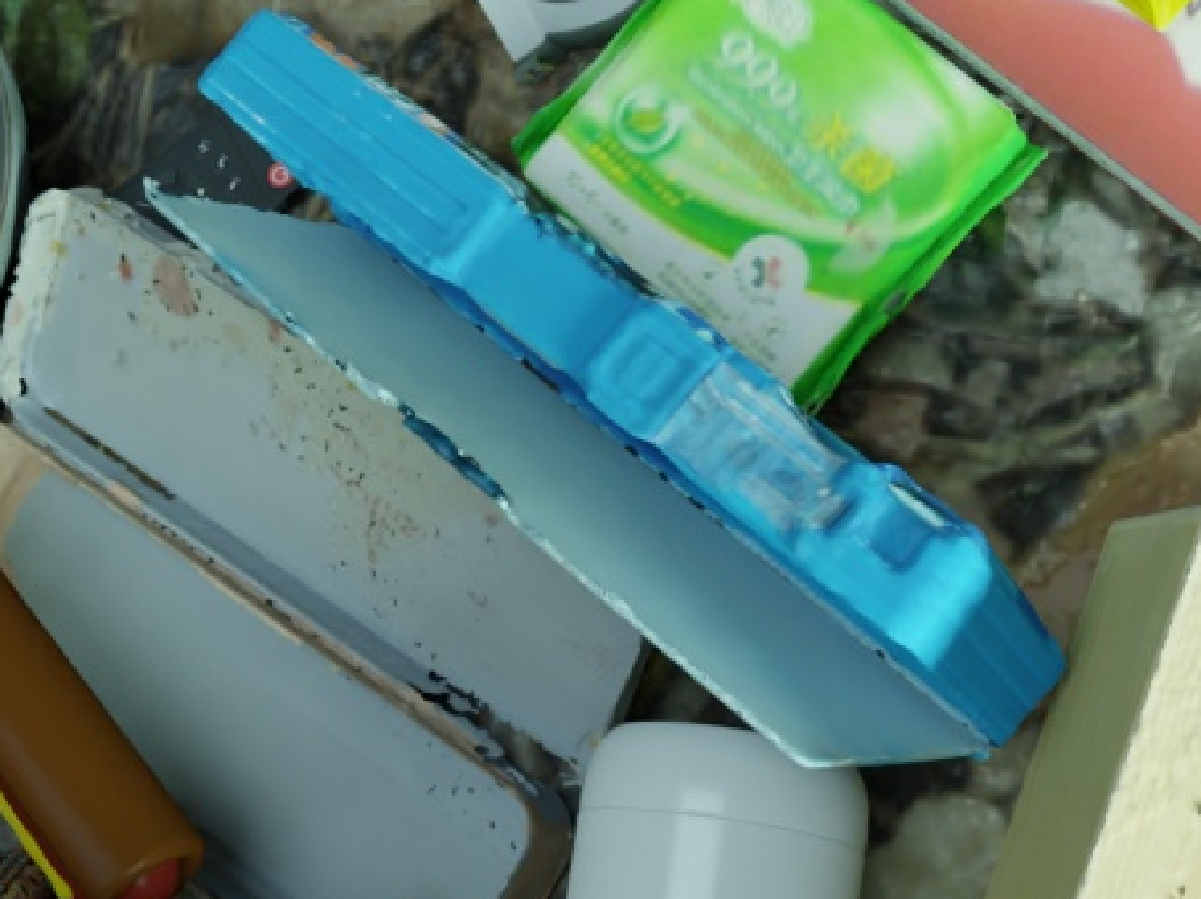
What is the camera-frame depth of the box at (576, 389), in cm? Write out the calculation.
Edge pixels: (199, 82), (1027, 718)
Actual size across the view ~ 24.9 cm
Size in the image = sqrt((1027 - 199)**2 + (718 - 82)**2) = 1044 px
Focal length ~ 2430 px
Depth = focal length * actual size / size in the image = 2430 * 24.9 / 1044 = 58.0 cm
